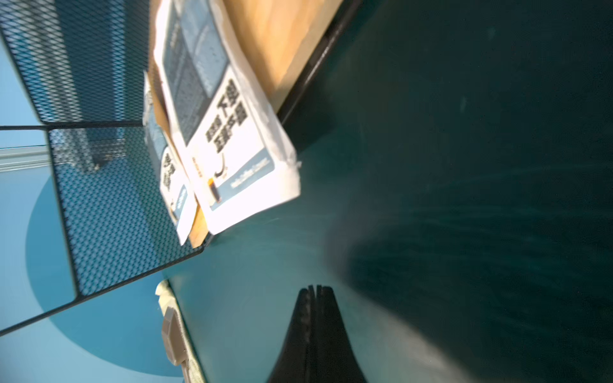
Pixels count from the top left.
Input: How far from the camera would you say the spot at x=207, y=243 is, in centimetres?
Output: 21.7cm
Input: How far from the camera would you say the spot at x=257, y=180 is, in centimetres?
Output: 8.4cm
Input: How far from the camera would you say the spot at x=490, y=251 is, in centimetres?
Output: 6.0cm
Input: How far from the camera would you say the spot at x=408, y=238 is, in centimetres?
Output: 7.6cm
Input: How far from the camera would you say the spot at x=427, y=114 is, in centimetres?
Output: 6.4cm
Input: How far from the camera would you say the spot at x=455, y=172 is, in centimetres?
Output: 6.2cm
